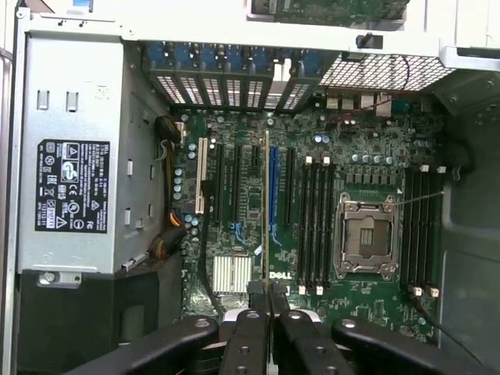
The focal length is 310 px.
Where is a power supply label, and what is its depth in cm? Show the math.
Pixel: (72, 186)
Edges: (70, 231), (73, 140)
Size in the image = sqrt((73 - 70)^2 + (231 - 140)^2) = 91 px
True size ≈ 6.3 cm
Depth = focal length * true size / size in the image = 310 * 6.3 / 91 = 21.5 cm
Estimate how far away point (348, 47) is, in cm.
21.4
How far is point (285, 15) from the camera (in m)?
0.343
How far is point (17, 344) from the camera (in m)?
0.211
